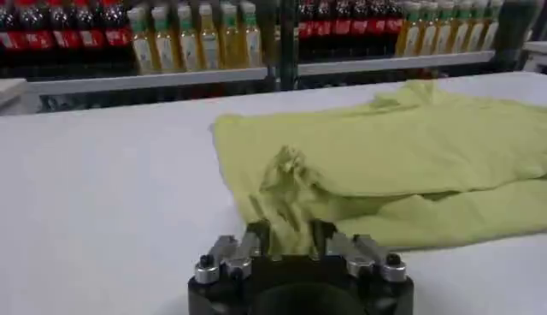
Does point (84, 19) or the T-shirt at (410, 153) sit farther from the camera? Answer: Point (84, 19).
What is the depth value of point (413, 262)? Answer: 20.2 centimeters.
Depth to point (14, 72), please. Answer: 86.1 centimeters.
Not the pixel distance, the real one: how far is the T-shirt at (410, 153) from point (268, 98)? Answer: 26.7 centimeters.
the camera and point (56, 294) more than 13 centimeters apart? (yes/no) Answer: Yes.
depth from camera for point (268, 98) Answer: 51.1 centimeters.
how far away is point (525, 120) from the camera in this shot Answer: 41.7 centimeters.
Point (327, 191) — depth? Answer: 25.8 centimeters.
